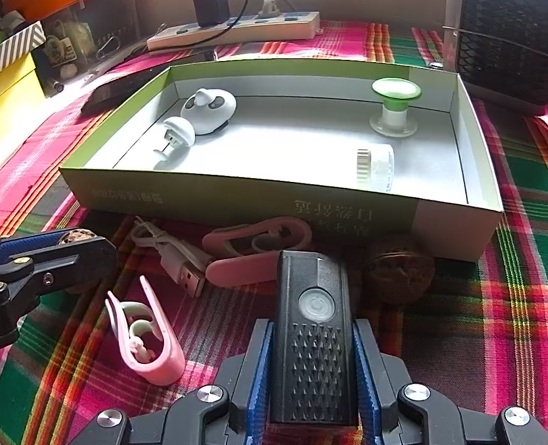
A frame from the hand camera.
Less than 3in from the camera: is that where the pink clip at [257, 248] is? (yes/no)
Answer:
No.
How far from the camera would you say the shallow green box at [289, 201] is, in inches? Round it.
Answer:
5in.
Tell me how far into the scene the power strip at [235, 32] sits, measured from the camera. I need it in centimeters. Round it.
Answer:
40cm.
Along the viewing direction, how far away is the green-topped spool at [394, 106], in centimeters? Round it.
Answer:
20cm.
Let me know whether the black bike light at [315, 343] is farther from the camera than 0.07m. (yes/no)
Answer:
Yes.
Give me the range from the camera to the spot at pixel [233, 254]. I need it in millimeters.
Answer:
143mm.
